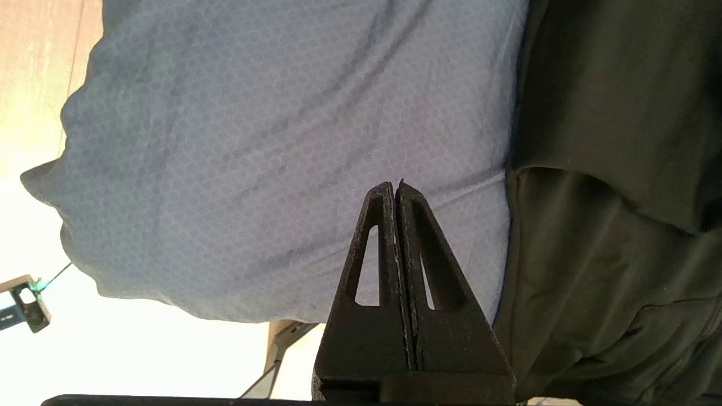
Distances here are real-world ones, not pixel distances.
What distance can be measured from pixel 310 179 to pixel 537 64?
0.190m

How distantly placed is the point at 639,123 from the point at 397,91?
0.637 ft

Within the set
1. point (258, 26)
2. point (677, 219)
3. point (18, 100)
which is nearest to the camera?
point (258, 26)

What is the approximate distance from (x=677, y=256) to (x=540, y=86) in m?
0.219

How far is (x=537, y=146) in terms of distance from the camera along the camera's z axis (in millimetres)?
267

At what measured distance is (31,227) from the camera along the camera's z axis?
2.649 feet

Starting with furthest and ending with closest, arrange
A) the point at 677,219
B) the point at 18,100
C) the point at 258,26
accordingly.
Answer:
the point at 18,100 → the point at 677,219 → the point at 258,26

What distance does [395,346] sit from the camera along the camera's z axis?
7.6cm

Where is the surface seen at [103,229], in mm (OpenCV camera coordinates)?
(-182, 16, 258)

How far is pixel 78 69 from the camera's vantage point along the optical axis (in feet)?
2.614

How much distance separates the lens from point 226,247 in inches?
10.49

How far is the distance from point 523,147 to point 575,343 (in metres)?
0.210

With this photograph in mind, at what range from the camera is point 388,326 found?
0.081 meters

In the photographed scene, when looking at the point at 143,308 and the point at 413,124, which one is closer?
the point at 413,124

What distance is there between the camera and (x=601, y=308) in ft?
1.100

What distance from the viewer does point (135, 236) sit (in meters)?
0.256

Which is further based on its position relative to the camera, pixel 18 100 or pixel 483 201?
pixel 18 100

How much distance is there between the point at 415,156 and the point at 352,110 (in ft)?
0.190

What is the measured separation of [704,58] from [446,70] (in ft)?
0.741

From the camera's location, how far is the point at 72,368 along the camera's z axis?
32.81 inches

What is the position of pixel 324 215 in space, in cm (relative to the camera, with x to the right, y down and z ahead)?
(-2.7, 0.6, 27.3)

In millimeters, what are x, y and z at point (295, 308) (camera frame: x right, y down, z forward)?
(-57, 87, 317)
